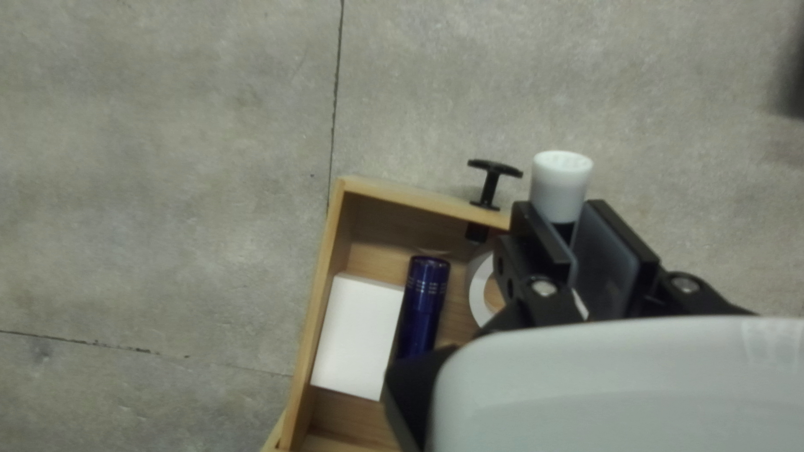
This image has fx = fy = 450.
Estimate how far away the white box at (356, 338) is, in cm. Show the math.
Actual span ≈ 6.9 cm
Opposite edges: (344, 392), (370, 279)
Span in pixels = √((370 − 344)² + (392 − 279)²) = 116 px
Distance = focal length × actual span / span in pixels = 450 × 6.9 / 116 = 26.8 cm
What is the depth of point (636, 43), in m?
0.263
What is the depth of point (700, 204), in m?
0.278
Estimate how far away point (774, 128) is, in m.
0.264
